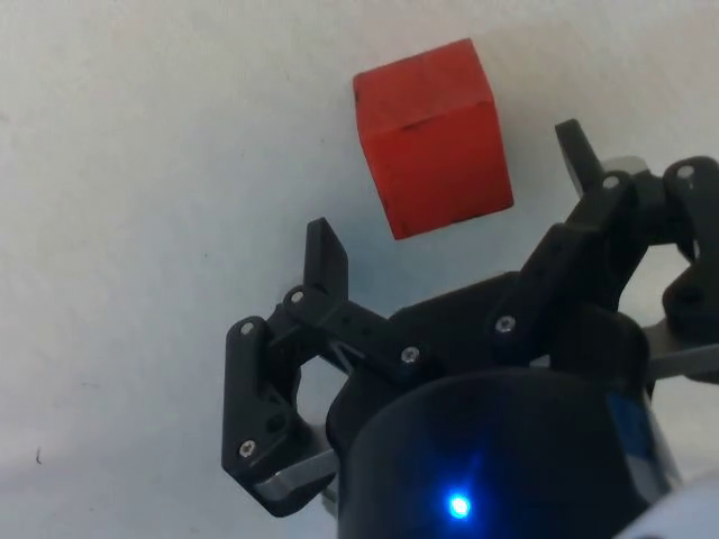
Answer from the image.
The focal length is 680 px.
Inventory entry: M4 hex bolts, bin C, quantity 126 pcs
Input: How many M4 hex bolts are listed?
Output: 126 pcs
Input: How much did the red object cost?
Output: Can't tell from the photo.
Input: Please report the distance between the lens and the point at (293, 279).
Output: 13.7 inches.
Input: I want to know how far the cube seen at (433, 125) is from the camera.
Output: 9.5 inches.
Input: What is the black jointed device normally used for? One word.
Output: Grasping
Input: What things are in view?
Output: A red block and a black robotic gripper with a blue light are in view over a pale surface.
